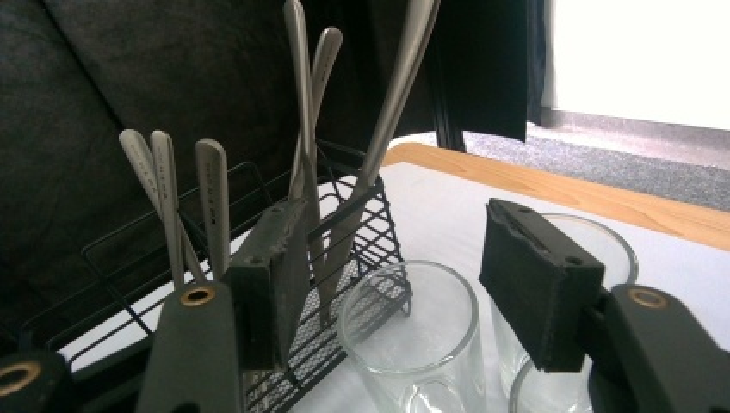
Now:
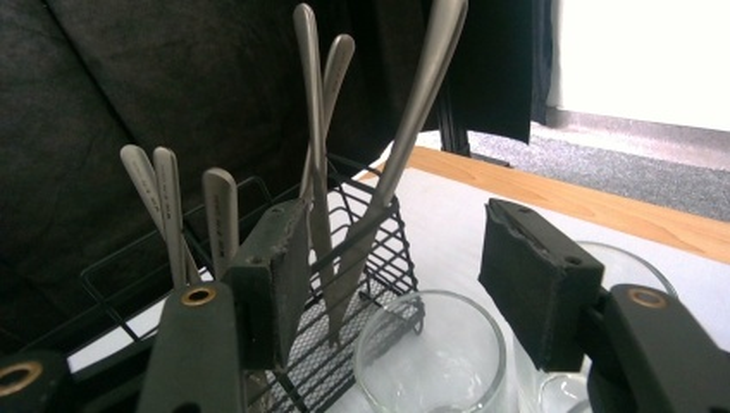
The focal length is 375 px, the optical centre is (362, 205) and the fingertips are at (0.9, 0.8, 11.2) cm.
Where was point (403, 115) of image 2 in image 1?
[385, 98]
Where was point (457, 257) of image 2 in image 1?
[446, 243]
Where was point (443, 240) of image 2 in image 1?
[432, 228]
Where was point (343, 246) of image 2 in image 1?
[330, 223]
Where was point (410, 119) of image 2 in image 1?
[391, 101]
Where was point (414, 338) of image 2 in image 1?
[402, 319]
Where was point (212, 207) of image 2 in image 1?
[204, 175]
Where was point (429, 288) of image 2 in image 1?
[416, 269]
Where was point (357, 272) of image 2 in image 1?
[346, 247]
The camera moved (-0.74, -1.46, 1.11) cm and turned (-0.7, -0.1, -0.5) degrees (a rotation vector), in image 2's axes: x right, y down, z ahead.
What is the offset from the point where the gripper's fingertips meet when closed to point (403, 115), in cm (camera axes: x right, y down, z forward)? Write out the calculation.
Match in image 1: (385, 98)
Lens distortion: small
Without the rotation = (385, 98) rotated by (0.7, 0.1, 0.5) degrees = (387, 93)
Shift in y = 93 - 115 = -22 px
Pixels from centre = 93 - 205 = -112 px
Depth = (focal length * move down - pixels from centre * move ahead) / shift = (375 * (-1.46) - (-112) * 1.11) / (-22) = (-547.5 - (-124.32)) / (-22) = -423.18 / (-22) = 19.2 cm
Right of the camera = (x - centre x) * depth / focal length = (403 - 362) * 19.2 / 375 = 2.1 cm
Down from the camera = (y - centre y) * depth / focal length = (115 - 205) * 19.2 / 375 = -4.6 cm
Offset = (right, down, depth) - fingertips = (2.1, -4.6, 19.2) - (0.9, 0.8, 11.2) = (1.2, -5.4, 8.0) cm
If I closed now, would that point be between the fingertips? no
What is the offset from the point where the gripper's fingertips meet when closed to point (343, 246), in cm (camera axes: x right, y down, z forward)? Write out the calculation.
Match in image 1: (330, 223)
Lens distortion: small
Without the rotation = (330, 223) rotated by (0.7, 0.1, 0.5) degrees = (331, 218)
Shift in y = 218 - 246 = -28 px
Pixels from centre = 218 - 205 = 13 px
Depth = (focal length * move down - pixels from centre * move ahead) / shift = (375 * (-1.46) - 13 * 1.11) / (-28) = (-547.5 - 14.43) / (-28) = -561.93 / (-28) = 20.1 cm
Right of the camera = (x - centre x) * depth / focal length = (343 - 362) * 20.1 / 375 = -1.0 cm
Down from the camera = (y - centre y) * depth / focal length = (246 - 205) * 20.1 / 375 = 2.2 cm
Offset = (right, down, depth) - fingertips = (-1.0, 2.2, 20.1) - (0.9, 0.8, 11.2) = (-1.9, 1.4, 8.9) cm
If I closed now, would that point be between the fingertips? no
